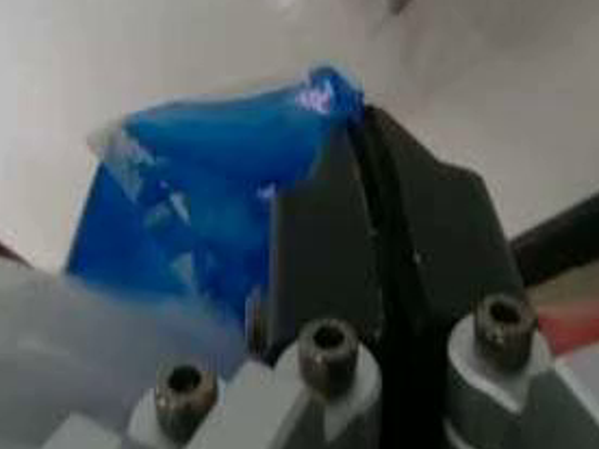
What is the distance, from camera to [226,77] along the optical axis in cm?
61.5

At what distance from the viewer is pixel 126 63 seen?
2.115 ft

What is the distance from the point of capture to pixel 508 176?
60.5 cm

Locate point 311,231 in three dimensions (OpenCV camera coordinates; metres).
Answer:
(0.002, 0.001, 0.111)

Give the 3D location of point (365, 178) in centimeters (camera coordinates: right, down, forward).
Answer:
(1.2, -0.6, 12.6)

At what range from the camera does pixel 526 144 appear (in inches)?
22.59

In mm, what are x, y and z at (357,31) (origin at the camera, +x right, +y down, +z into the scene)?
(39, -100, 478)

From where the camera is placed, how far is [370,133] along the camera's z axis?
0.438 ft

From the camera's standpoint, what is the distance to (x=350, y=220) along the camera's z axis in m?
0.114

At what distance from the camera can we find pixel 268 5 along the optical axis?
55.1cm

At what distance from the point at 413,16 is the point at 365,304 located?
1.258 ft

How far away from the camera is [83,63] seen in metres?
0.663

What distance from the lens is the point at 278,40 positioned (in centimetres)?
57.2
